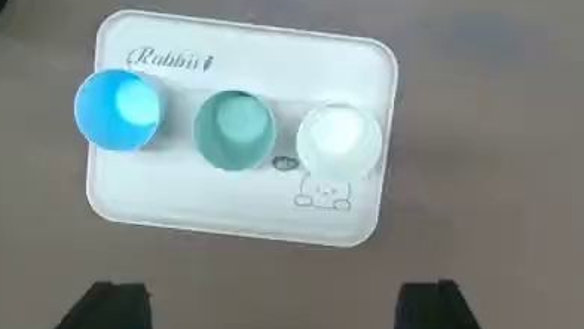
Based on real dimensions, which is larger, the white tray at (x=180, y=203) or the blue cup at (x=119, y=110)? The white tray
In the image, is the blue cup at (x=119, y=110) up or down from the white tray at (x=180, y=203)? Up
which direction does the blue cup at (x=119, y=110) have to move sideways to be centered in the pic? Right
